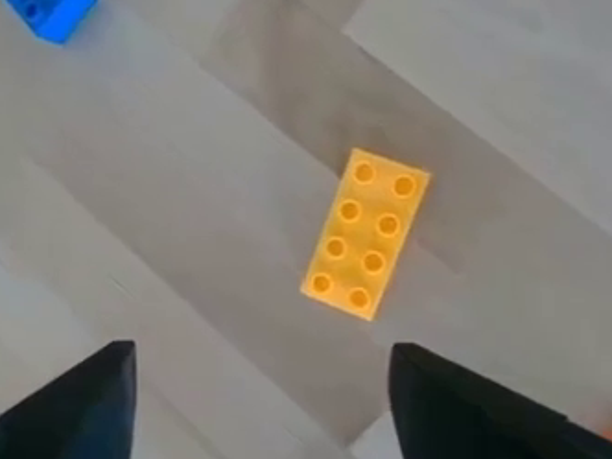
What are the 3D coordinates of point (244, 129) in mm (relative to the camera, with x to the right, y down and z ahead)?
(-30, -46, 281)

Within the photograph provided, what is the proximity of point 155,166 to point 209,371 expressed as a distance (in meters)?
0.105

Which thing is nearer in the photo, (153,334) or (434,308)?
(434,308)

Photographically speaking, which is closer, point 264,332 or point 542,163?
point 542,163

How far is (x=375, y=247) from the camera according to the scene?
255 mm

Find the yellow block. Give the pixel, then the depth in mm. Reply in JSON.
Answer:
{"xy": [364, 235], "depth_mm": 256}

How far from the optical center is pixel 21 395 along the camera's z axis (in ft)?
1.039

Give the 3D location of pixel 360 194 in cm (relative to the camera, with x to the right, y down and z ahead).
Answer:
(2.1, -1.4, 25.6)

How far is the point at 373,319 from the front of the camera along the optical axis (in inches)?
10.82

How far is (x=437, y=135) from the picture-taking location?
0.264 meters

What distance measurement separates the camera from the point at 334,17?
0.269m

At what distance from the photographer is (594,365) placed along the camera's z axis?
0.848ft

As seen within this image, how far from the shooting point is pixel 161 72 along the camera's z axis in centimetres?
28.7

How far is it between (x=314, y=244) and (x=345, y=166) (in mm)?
37

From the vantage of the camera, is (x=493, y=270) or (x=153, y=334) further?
(x=153, y=334)

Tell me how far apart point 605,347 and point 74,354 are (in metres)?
0.250

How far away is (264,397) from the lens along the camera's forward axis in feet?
0.942

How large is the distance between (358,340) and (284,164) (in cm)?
8.7
